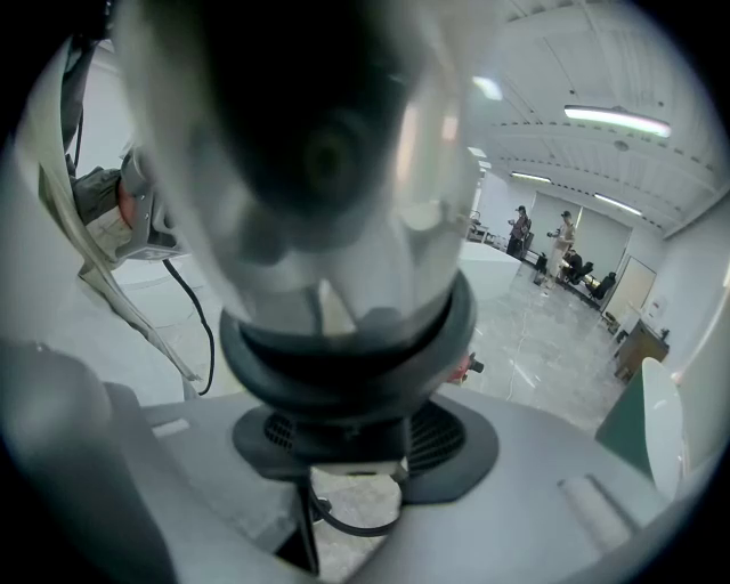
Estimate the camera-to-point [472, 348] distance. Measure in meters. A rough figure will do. 1.3 metres.
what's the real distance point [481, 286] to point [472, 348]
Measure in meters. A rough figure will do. 1.0 metres.
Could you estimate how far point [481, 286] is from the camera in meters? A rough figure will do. 1.9 metres.
